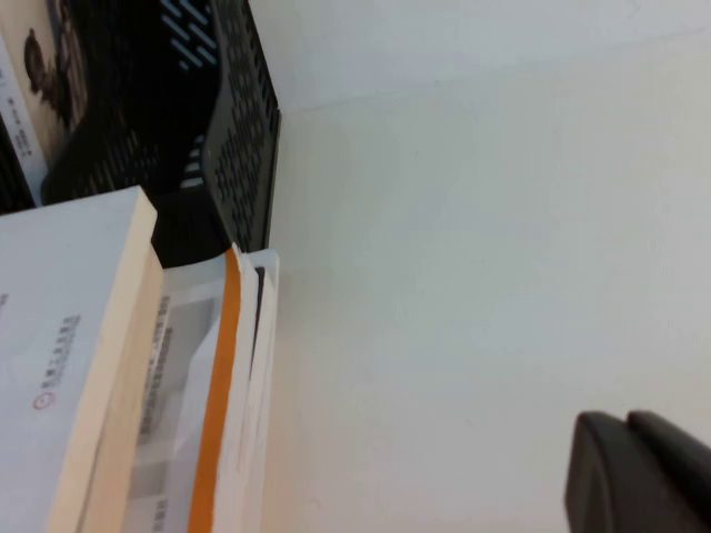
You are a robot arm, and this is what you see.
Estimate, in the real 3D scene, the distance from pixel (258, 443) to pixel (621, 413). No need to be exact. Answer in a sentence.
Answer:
Pixel (258, 443) and pixel (621, 413) sit about 16 cm from each other.
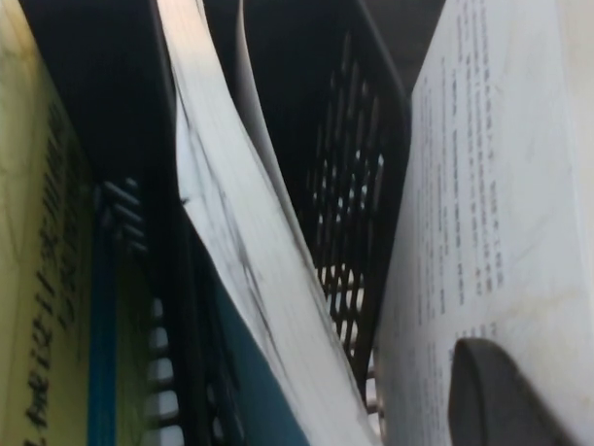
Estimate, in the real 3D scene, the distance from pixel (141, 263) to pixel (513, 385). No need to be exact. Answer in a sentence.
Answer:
Pixel (141, 263) and pixel (513, 385) sit about 31 cm from each other.
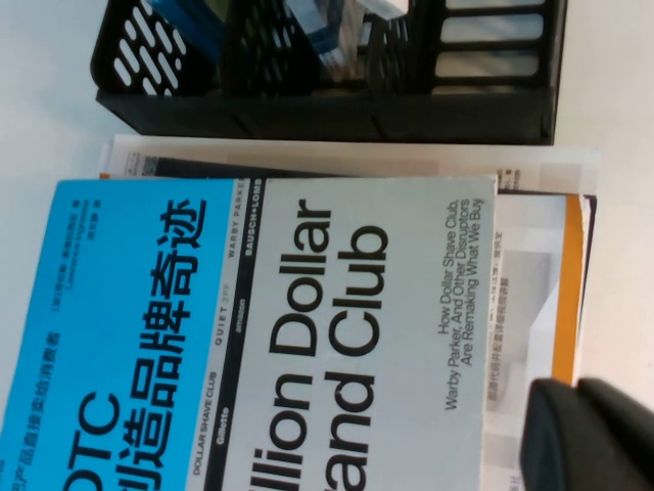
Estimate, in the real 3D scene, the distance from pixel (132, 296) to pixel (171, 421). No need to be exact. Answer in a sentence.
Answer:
Pixel (132, 296) and pixel (171, 421) sit about 6 cm from each other.
